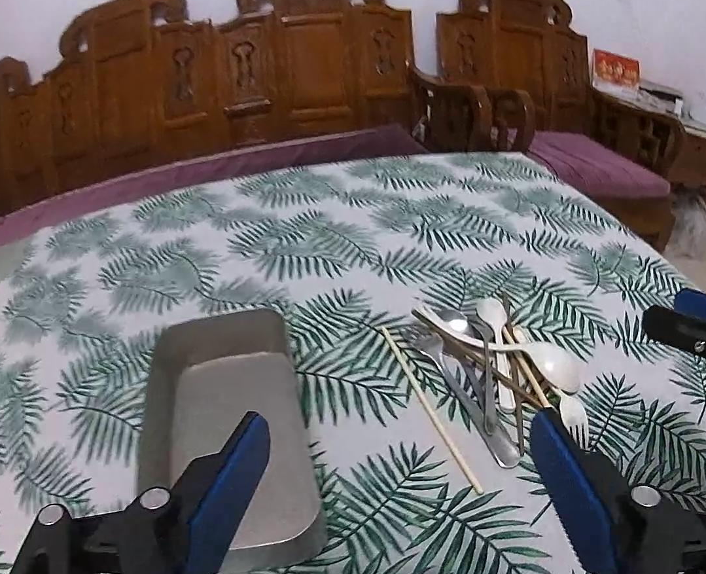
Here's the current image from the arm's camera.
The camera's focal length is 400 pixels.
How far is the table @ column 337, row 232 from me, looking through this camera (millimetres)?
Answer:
563 millimetres
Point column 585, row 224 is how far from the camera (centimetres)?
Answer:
56.9 centimetres
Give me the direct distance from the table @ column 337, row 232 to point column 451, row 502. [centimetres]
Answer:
39.9 centimetres
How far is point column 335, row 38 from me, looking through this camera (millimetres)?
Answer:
1223 millimetres
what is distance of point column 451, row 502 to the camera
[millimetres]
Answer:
250 millimetres
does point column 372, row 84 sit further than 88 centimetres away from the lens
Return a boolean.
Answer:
true
